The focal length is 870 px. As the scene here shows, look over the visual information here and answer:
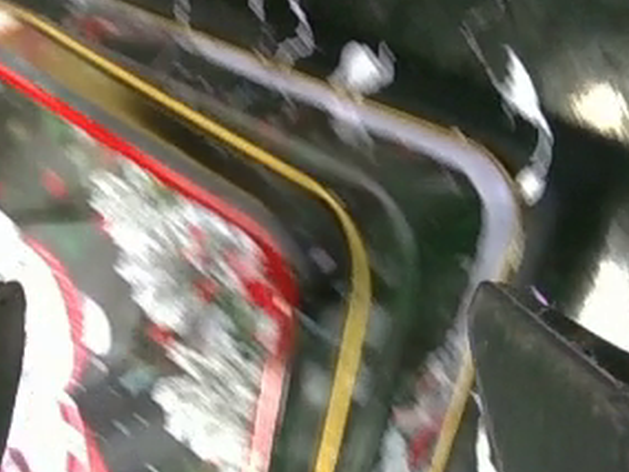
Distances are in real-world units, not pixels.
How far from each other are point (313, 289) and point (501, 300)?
0.029 metres

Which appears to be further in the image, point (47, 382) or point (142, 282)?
point (47, 382)

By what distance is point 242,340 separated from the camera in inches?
5.76

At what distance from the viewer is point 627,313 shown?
0.176 metres

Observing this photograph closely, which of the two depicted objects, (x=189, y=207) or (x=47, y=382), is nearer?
(x=189, y=207)

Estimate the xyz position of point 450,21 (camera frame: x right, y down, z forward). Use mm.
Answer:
(29, -47, 188)

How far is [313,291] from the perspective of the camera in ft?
0.458

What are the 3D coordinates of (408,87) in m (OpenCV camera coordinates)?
(0.021, -0.034, 0.198)

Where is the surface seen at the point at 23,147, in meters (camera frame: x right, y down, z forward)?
(-0.062, -0.019, 0.181)

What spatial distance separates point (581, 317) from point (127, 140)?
0.323 feet

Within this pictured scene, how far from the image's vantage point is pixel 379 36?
0.658 feet

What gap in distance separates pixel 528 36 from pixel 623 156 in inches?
1.21

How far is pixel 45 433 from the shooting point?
0.197 meters

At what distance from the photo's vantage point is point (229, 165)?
0.516 ft

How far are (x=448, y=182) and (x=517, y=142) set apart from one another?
0.057 feet

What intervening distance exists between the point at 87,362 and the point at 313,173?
0.207 ft

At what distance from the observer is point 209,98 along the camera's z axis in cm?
19.1

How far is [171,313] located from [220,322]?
0.041 ft

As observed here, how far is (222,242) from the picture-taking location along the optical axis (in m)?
0.146

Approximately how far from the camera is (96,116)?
0.168 m
